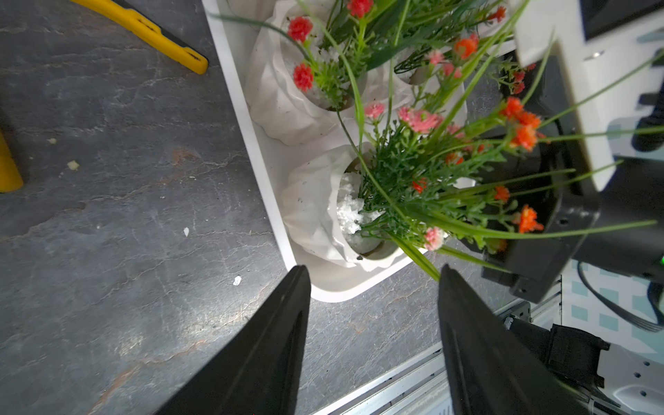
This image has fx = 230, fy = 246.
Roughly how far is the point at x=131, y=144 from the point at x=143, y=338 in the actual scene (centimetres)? 13.7 cm.
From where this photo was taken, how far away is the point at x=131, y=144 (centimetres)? 17.4 cm.
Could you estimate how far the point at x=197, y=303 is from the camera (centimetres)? 19.5 cm.
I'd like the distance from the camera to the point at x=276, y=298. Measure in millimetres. 73 mm.
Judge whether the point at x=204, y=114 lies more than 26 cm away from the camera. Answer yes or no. No.
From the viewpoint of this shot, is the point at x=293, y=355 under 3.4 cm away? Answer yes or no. No.
